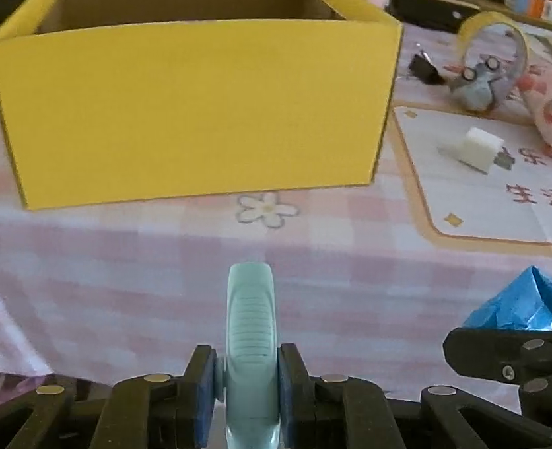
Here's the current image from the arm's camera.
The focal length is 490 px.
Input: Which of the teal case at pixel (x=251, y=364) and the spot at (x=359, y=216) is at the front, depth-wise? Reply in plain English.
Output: It's the teal case at pixel (x=251, y=364).
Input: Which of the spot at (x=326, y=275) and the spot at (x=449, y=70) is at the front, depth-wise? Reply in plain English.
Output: It's the spot at (x=326, y=275).
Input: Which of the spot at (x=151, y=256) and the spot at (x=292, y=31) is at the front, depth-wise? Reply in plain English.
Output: It's the spot at (x=292, y=31).
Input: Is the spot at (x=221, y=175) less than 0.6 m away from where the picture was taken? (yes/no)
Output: Yes
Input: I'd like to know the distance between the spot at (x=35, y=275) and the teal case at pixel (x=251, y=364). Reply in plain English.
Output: About 0.253 m.
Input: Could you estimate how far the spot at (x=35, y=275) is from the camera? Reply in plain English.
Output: The depth is 0.322 m.
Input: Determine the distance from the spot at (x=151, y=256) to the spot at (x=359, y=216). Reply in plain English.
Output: 0.133 m or so.
